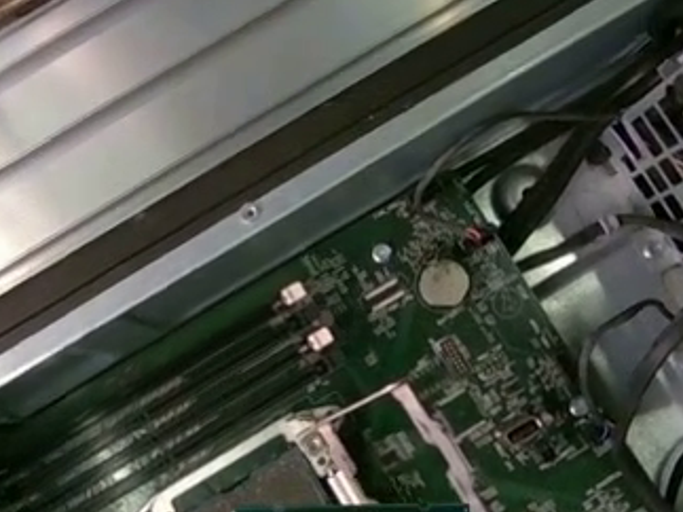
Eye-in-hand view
Estimate depth: pixel (157,187). Use cm.
In this image, the depth of pixel (157,187) is roughly 37.1 centimeters.
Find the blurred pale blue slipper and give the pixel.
This photo doesn't show any blurred pale blue slipper.
Compute the norm of the vector from pixel (586,206) to pixel (483,430). Use cm.
Pixel (483,430) lies at a distance from pixel (586,206) of about 10.8 centimeters.
What is the Euclidean distance between pixel (629,5) and the motherboard at pixel (557,489)? Use cm.
The 3D distance between pixel (629,5) and the motherboard at pixel (557,489) comes to 20.3 centimeters.
